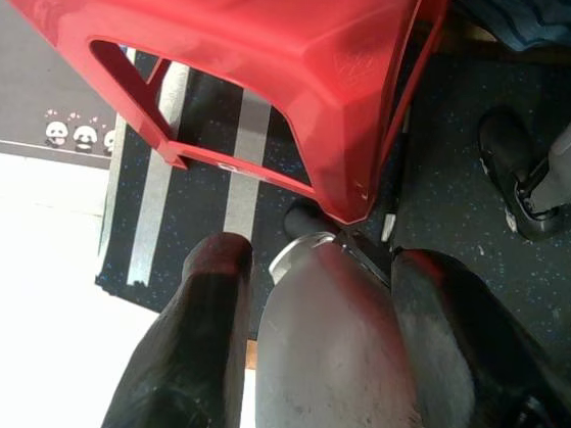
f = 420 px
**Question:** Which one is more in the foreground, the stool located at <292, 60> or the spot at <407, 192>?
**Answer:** The stool located at <292, 60>

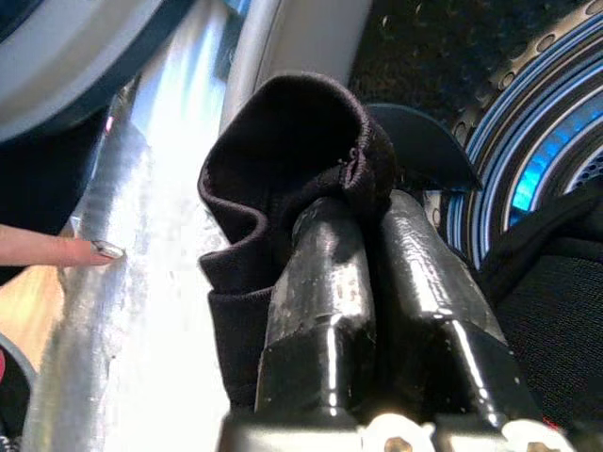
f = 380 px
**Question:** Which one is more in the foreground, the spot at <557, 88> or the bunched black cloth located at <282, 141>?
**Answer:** The bunched black cloth located at <282, 141>

